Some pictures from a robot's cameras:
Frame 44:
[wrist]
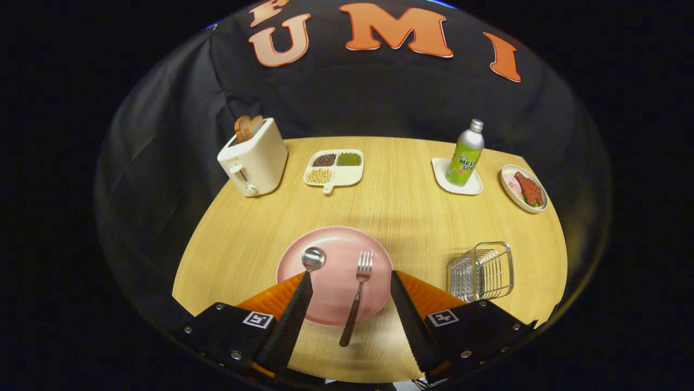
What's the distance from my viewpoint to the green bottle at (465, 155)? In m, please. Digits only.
0.323
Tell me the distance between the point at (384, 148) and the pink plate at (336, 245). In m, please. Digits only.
0.390
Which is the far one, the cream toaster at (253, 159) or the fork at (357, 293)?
cream toaster
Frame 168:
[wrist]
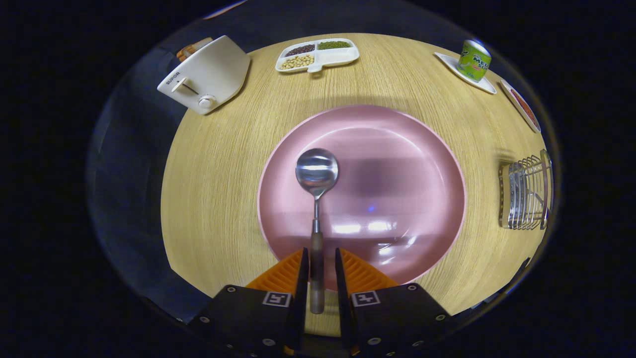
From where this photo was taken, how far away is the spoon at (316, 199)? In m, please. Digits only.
0.165
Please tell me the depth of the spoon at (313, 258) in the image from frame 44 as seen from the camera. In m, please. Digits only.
0.303
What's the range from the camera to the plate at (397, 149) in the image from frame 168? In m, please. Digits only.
0.157
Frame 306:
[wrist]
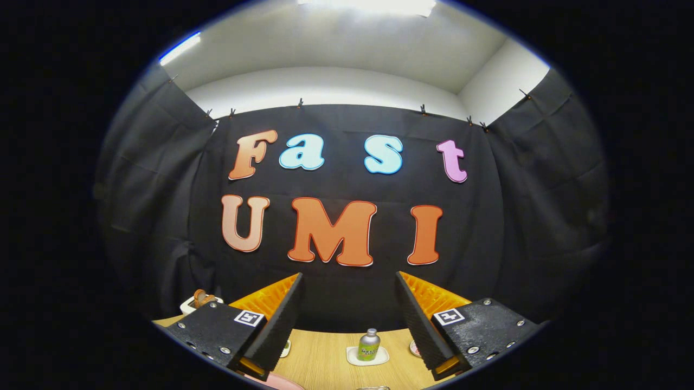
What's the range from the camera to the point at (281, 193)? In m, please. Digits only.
0.735
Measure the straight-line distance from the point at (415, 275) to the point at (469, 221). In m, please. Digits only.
0.391
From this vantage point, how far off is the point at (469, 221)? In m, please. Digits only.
0.719
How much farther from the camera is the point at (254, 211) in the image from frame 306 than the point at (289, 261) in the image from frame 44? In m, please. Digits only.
0.419
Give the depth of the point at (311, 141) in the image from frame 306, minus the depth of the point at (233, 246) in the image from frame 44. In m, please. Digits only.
0.430
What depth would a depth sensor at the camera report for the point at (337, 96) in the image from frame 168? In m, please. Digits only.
0.194
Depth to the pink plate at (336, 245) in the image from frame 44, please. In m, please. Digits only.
0.325
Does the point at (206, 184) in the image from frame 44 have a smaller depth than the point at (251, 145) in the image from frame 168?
No.
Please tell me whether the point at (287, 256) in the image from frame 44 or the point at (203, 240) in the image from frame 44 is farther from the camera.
point at (203, 240) in the image from frame 44
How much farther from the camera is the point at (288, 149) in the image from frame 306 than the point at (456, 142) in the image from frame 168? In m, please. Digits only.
0.627
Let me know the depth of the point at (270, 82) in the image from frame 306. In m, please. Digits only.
1.153
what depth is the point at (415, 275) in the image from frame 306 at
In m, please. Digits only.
0.680
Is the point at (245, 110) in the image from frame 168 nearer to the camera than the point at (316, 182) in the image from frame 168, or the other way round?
point at (316, 182) in the image from frame 168
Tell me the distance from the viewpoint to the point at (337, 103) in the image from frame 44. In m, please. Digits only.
0.604
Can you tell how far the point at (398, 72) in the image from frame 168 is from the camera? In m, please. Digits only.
0.181
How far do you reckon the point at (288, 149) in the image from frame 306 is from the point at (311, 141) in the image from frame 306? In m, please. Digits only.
0.119
